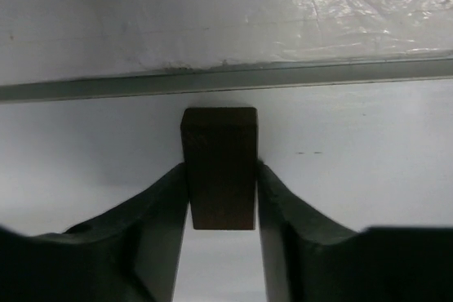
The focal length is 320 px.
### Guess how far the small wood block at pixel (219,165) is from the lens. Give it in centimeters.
13

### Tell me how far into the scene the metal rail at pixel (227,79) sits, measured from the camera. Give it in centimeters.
12

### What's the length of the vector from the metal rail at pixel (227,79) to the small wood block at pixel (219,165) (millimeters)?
35

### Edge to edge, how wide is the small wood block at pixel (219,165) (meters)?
0.03

